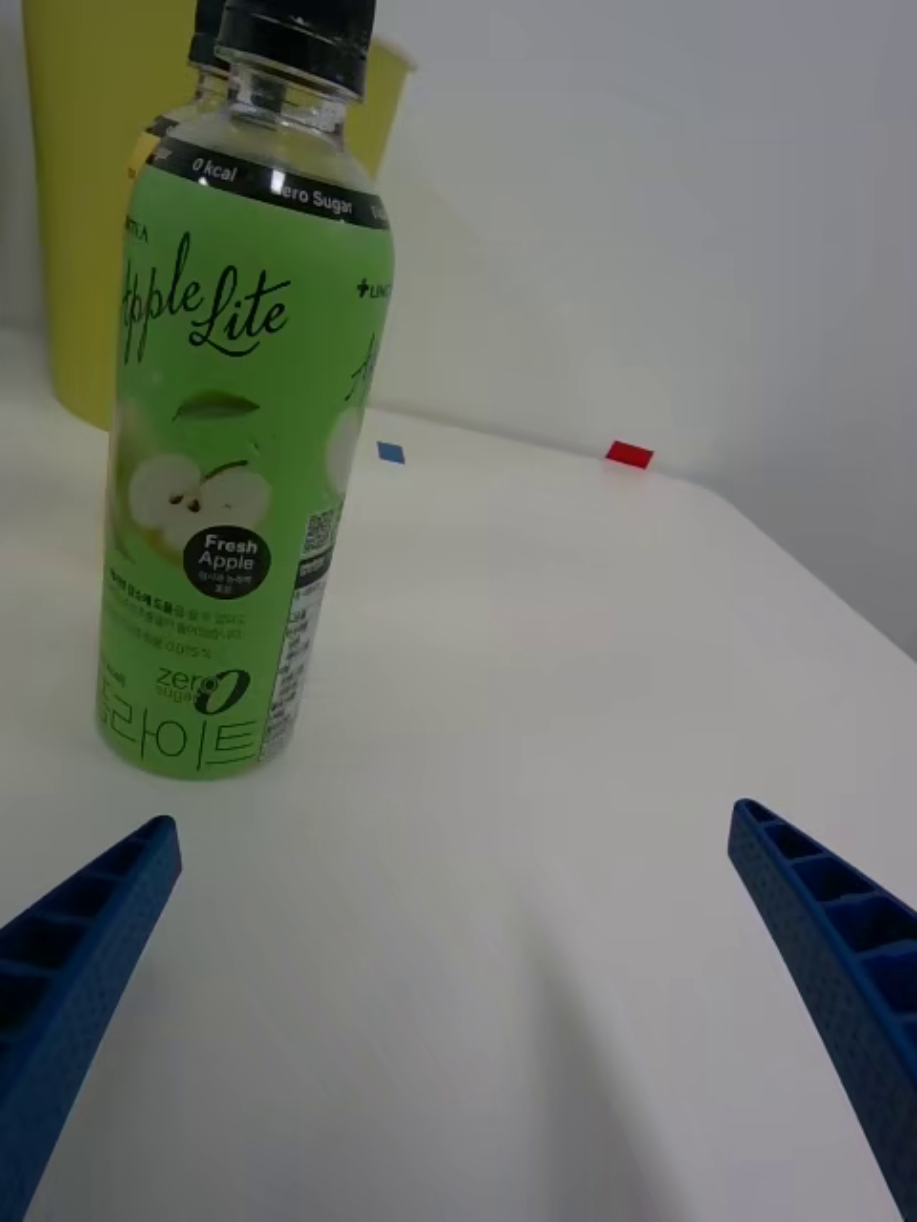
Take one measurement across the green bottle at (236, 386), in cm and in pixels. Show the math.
Physical size ≈ 6.0 cm
Opposite edges: (117, 378), (367, 396)
Apparent size = √((367 - 117)² + (396 - 378)²) = 251 px
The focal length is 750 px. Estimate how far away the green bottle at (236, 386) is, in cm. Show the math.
Depth = focal length · physical size / apparent size = 750 · 6.0 / 251 = 17.9 cm
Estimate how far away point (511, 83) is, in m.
0.511
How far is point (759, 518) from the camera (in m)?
0.757
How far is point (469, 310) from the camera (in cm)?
59.2
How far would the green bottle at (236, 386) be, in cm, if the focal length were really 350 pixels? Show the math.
Depth = focal length · physical size / apparent size = 350 · 6.0 / 251 = 8.4 cm
